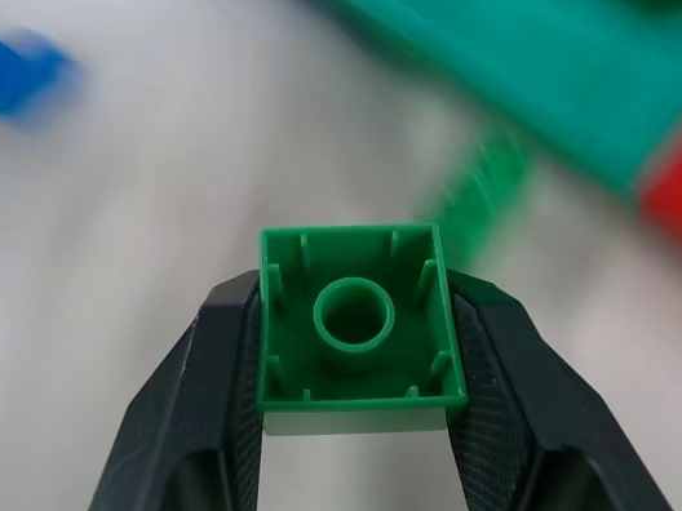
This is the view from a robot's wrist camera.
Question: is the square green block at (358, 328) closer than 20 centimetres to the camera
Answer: yes

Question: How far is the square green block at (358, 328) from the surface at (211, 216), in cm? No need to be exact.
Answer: about 8 centimetres

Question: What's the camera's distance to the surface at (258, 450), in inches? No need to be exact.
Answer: about 3 inches

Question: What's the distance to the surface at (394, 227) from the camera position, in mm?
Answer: about 86 millimetres

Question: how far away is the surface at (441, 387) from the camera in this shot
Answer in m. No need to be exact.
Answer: about 0.08 metres

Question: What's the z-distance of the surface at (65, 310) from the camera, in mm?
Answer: about 140 millimetres

